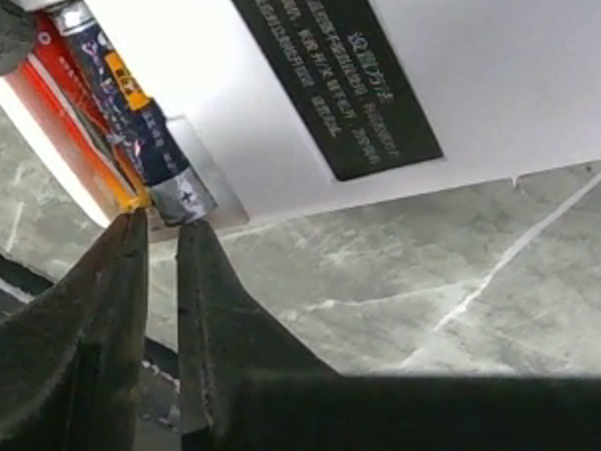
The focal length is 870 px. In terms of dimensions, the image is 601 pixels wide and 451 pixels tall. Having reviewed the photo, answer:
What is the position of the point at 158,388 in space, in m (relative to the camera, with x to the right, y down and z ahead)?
(-0.035, 0.039, 0.213)

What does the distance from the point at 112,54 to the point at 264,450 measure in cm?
10.3

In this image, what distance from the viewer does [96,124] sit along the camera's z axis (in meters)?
0.137

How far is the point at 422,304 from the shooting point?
18.0cm

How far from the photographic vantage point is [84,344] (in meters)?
0.088

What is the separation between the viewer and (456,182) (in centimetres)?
13.3

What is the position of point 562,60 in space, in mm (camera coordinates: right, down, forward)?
(33, -22, 115)

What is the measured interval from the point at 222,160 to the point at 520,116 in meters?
0.045

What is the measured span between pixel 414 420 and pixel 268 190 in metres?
0.107

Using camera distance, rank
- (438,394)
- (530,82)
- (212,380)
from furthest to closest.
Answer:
(530,82) → (212,380) → (438,394)

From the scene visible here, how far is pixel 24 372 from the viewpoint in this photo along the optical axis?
7.9cm

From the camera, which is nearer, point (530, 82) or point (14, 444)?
point (14, 444)

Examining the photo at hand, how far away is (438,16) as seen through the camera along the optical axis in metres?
0.113

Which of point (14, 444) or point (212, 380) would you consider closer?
point (14, 444)

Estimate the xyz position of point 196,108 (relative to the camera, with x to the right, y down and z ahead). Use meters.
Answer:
(-0.016, -0.018, 0.129)

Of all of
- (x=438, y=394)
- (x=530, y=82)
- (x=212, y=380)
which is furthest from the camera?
(x=530, y=82)

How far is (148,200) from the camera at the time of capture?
14.6cm

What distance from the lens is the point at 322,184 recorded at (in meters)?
0.137

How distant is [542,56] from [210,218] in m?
0.060

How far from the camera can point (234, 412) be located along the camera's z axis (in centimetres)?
3.5

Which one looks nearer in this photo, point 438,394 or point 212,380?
point 438,394

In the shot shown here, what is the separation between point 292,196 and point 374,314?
5.3cm

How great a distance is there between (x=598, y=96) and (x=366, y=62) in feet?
0.100
